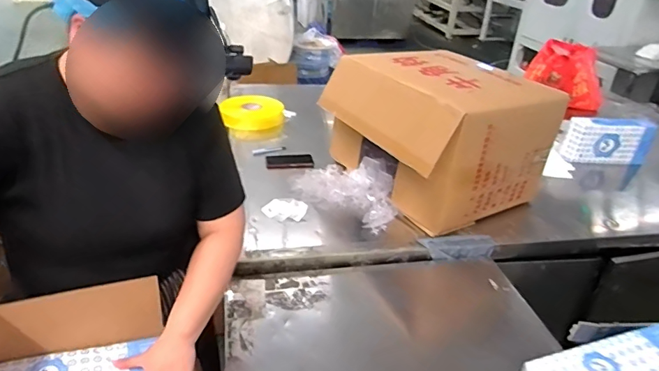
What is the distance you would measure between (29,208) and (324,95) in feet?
3.000

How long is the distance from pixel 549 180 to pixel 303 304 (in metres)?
1.190

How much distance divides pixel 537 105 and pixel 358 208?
55.9 cm

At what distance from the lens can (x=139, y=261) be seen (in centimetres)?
82.2

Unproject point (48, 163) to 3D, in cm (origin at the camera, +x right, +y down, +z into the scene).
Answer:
(-44.0, -3.4, 70.5)

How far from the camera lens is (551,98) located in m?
1.192

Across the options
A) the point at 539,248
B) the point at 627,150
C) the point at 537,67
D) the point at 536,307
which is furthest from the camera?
the point at 537,67

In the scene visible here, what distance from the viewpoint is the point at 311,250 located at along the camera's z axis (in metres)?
1.164

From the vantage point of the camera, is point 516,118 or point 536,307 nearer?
point 516,118

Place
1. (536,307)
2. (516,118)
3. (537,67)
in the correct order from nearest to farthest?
1. (516,118)
2. (536,307)
3. (537,67)

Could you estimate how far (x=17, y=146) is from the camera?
0.678 m

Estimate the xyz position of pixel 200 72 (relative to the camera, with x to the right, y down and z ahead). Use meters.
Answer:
(-0.200, -0.175, 0.698)

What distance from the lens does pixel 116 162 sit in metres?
0.749

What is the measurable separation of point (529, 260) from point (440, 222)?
0.326 metres

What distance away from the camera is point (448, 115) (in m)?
1.077

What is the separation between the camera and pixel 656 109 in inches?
88.47

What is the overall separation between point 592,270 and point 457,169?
1.948 ft

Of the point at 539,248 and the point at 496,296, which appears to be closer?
the point at 496,296

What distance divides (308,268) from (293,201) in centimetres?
21.7

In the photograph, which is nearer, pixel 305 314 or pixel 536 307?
pixel 305 314

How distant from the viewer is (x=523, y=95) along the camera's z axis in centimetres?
117.2

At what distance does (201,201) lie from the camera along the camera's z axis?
2.757 ft

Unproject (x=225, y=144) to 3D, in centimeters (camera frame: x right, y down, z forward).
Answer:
(-18.9, -7.5, 82.4)
